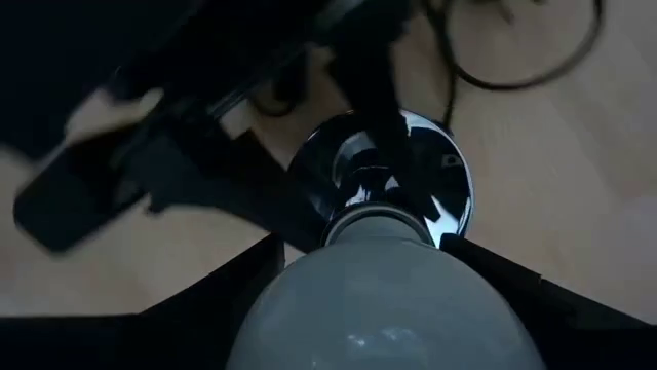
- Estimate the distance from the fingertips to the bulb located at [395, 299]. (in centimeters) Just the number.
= 5.6
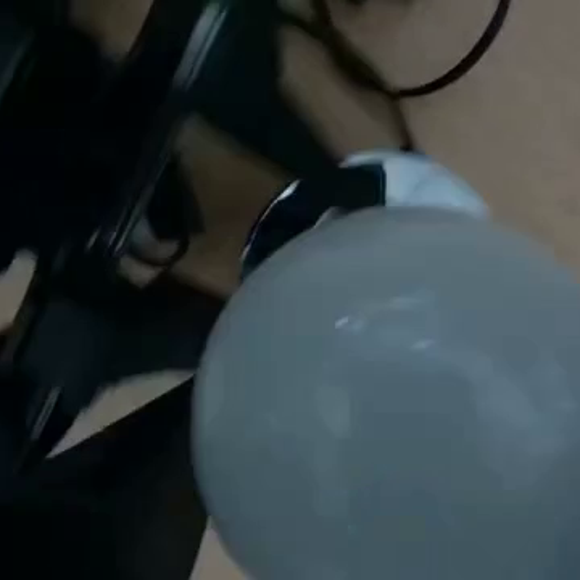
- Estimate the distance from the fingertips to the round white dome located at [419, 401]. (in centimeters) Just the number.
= 4.3
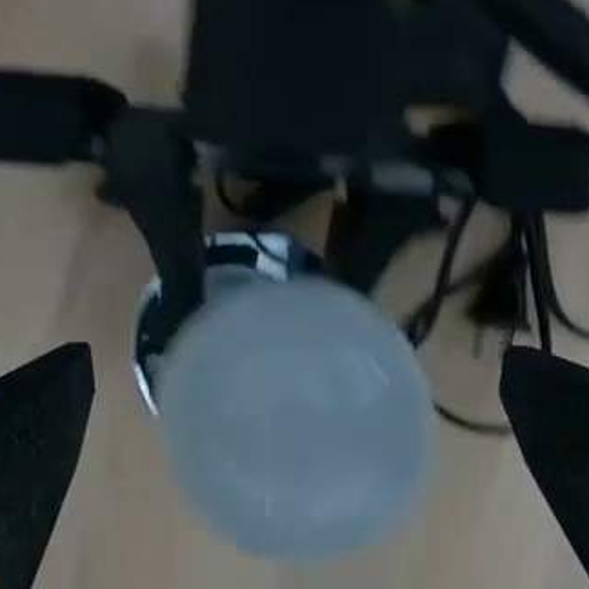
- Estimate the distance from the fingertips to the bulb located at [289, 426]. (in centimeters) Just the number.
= 2.2
